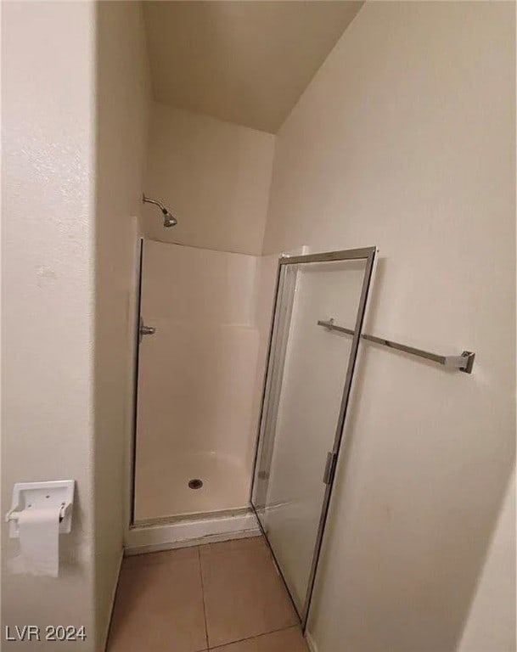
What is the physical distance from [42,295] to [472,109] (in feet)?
3.63

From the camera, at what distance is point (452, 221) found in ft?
2.12

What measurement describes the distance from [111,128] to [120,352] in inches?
30.4

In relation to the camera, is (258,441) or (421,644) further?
(258,441)

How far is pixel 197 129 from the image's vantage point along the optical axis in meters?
1.85

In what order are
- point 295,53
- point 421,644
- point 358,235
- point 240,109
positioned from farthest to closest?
point 240,109 > point 295,53 > point 358,235 > point 421,644

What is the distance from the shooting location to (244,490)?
72.6 inches

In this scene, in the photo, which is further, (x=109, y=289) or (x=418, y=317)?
(x=109, y=289)

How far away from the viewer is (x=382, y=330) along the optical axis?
2.77 feet

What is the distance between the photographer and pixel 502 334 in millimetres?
531

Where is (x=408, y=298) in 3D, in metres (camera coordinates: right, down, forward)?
(0.41, -0.08, 0.75)

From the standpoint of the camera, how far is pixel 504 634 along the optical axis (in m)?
0.43

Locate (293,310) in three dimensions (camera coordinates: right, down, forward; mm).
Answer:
(186, -84, 1479)

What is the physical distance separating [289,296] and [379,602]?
3.97 feet

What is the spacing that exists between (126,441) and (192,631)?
820 millimetres

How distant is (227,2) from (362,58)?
1.87 feet

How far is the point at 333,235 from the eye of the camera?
3.74 ft

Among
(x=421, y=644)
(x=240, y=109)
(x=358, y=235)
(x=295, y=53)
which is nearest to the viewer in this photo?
(x=421, y=644)

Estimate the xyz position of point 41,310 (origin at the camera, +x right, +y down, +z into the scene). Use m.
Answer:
(-0.55, -0.04, 0.70)

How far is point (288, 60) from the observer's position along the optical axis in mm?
1319

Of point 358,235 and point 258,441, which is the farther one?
point 258,441

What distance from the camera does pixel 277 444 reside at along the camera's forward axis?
156 cm

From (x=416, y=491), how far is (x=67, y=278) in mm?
1022
